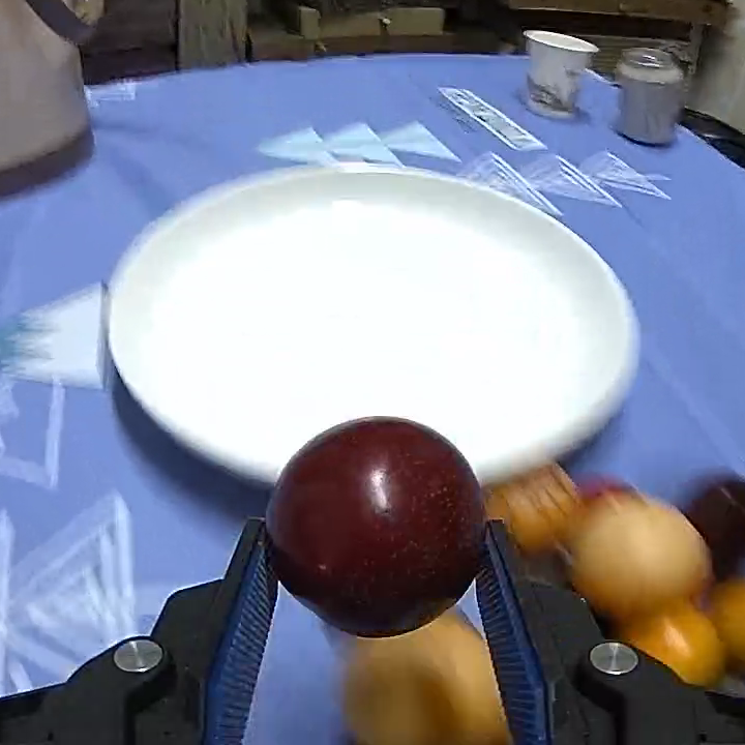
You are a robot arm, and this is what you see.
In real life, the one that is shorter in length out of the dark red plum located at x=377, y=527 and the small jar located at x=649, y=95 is the dark red plum.
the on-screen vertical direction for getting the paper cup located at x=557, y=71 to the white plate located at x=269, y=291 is down
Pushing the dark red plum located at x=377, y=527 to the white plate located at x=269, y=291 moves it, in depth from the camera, farther
